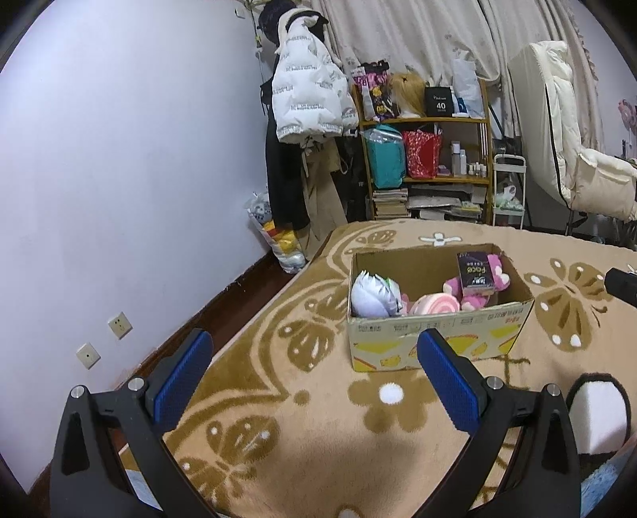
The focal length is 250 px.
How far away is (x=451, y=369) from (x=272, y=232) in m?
1.256

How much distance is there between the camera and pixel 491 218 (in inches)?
41.70

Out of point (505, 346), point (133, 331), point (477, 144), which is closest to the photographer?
point (505, 346)

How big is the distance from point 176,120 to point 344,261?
98.0 cm

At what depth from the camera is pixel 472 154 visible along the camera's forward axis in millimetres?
1134

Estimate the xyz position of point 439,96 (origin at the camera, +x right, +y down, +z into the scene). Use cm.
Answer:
(61.9, -81.5, 91.0)

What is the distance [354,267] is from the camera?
0.355 meters

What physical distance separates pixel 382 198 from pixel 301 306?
977 mm

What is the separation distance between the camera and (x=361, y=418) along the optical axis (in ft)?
0.819

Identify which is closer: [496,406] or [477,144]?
[496,406]

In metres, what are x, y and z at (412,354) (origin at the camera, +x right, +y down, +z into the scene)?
(0.123, 0.119, 0.278)

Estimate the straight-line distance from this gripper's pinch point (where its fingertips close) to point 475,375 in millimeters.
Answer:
86

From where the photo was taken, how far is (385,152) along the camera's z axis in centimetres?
110.3

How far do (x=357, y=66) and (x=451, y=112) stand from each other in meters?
0.529

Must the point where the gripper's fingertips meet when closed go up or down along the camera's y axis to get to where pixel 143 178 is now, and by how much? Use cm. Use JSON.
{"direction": "up", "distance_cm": 37.0}

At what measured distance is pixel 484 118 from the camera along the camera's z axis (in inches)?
33.38

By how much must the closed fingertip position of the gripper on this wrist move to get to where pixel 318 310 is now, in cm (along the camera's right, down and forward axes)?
(0.6, 5.9, 32.1)

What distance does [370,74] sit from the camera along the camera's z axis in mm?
929

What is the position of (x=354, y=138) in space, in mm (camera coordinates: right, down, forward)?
(223, -690, 1265)

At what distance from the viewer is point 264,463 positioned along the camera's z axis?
20.5 centimetres

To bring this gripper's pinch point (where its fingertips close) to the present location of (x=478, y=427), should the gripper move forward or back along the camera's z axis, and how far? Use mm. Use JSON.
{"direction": "back", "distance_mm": 83}

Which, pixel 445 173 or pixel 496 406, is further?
pixel 445 173

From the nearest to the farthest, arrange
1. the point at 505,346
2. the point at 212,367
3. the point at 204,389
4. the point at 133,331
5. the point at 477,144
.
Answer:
the point at 505,346 → the point at 204,389 → the point at 212,367 → the point at 133,331 → the point at 477,144

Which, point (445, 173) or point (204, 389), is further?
point (445, 173)

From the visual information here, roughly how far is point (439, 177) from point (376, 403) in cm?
121.9

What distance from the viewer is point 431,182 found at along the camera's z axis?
1179 mm

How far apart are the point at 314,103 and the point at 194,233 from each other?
788 mm
